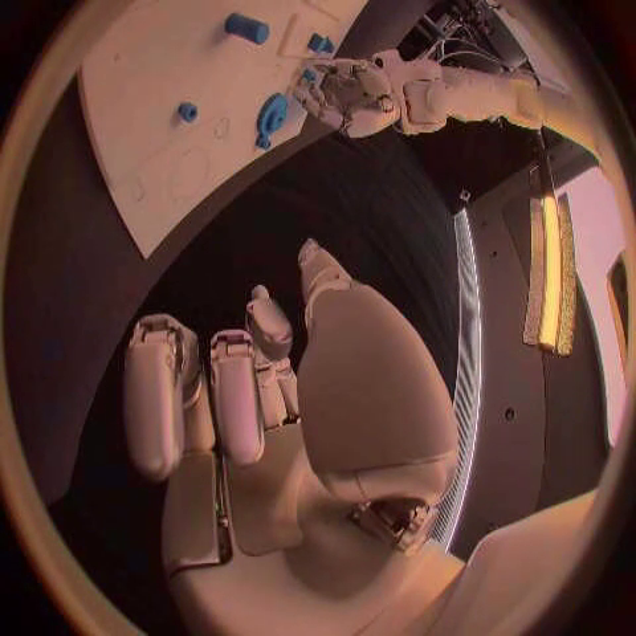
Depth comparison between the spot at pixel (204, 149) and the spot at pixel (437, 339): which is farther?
spot at pixel (437, 339)
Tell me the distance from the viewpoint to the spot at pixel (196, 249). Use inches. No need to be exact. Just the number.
11
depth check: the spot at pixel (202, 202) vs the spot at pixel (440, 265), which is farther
spot at pixel (440, 265)
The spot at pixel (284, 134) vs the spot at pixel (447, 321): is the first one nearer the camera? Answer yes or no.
Yes
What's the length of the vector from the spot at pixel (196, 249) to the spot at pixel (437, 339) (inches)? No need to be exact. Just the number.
67
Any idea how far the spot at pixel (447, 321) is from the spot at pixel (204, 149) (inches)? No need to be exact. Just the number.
80
